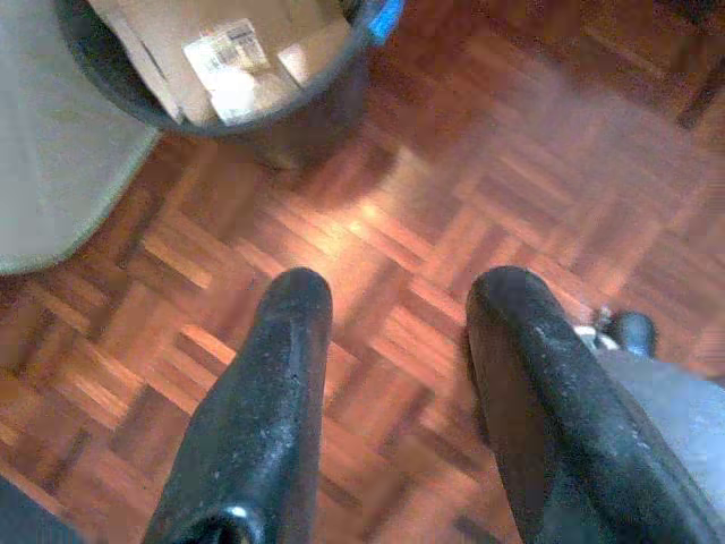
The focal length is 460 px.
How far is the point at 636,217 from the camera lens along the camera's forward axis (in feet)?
1.98

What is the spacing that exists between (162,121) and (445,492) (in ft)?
1.87

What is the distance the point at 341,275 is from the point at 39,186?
1.210 feet

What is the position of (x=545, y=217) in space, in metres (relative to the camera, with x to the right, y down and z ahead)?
(0.245, -0.073, 0.615)

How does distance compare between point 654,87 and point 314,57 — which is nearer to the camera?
point 314,57

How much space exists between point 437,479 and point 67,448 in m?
0.54

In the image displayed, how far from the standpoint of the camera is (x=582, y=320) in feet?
2.00

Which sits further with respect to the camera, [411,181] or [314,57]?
[411,181]

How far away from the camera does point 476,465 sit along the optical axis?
24.48 inches

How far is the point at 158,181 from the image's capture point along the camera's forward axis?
2.143 ft

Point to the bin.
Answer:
[228,67]

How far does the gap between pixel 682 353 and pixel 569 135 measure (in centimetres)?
32.8

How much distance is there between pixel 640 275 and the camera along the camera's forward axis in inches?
23.82

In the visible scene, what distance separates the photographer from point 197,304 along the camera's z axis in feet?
2.15

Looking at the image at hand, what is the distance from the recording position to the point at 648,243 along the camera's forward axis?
23.75 inches

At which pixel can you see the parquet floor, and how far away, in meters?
(431, 228), 0.630 meters

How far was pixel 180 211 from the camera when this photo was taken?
0.65 meters

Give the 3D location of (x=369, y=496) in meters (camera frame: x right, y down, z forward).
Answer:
(0.008, 0.316, 0.636)

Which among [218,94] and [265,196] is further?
[265,196]
